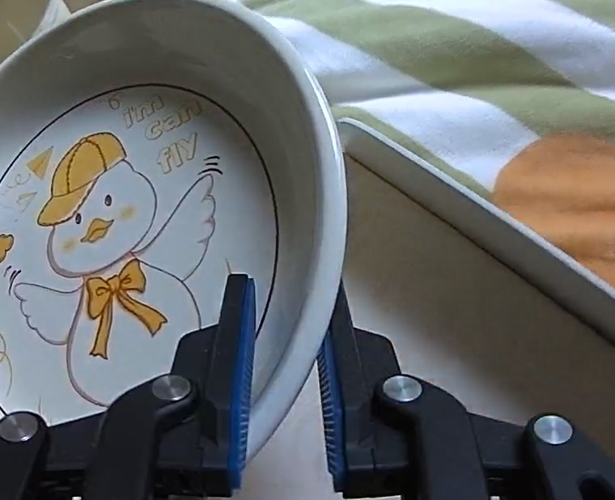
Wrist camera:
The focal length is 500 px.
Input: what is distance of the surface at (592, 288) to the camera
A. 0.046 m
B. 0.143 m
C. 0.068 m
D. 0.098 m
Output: B
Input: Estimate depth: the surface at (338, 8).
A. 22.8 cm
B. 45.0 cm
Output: B
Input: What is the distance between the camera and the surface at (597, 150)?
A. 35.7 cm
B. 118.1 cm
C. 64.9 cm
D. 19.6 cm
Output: A
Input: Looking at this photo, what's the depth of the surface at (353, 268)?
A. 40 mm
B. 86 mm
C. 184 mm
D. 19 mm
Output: C
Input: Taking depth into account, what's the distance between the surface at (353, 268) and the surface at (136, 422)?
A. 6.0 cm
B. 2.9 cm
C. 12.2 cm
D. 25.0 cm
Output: C
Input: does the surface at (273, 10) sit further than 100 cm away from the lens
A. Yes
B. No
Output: B
